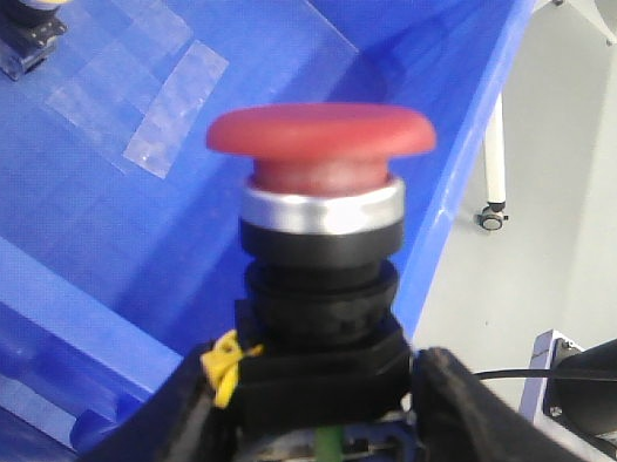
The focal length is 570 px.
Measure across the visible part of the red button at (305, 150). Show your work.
Physical span ≈ 3.8 cm
Endpoints: (217, 150), (427, 150)
Span in the image = 427 − 217 = 210 px
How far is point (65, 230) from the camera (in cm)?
33.8
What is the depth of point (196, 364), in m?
0.109
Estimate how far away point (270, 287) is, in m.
0.107
